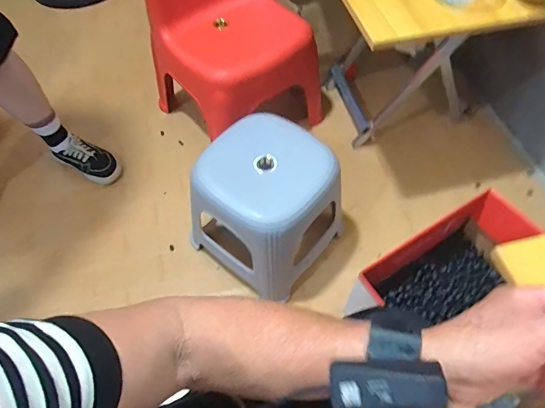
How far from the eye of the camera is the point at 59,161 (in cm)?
115.3

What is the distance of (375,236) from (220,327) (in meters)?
0.829

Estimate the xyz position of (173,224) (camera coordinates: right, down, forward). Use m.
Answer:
(-0.273, 0.056, 1.095)

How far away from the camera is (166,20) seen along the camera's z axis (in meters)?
1.124

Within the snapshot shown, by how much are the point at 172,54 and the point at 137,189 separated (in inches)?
15.54

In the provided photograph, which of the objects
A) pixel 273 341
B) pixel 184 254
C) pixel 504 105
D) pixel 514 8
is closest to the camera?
pixel 273 341

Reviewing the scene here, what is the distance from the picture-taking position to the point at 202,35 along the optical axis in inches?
42.78

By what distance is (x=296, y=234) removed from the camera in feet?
2.600

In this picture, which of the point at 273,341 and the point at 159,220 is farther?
the point at 159,220

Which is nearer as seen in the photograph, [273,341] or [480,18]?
[273,341]

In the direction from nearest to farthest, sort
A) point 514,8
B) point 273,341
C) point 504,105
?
point 273,341 → point 514,8 → point 504,105

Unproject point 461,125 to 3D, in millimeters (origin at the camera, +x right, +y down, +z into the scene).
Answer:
(588, -245, 1256)

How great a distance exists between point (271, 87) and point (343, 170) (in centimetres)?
32.1

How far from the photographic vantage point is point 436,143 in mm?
1230

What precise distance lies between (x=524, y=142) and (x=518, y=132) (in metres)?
0.035

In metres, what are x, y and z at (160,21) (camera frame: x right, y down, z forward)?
(-0.309, -0.503, 1.098)

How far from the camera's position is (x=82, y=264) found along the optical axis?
1.075 meters

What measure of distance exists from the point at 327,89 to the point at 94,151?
0.761 m

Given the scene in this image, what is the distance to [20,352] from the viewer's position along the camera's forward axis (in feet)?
0.698

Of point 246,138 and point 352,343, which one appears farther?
point 246,138

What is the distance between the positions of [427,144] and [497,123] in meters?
0.237

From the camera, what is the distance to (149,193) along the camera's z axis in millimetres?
1153

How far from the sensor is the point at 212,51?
1.131 metres
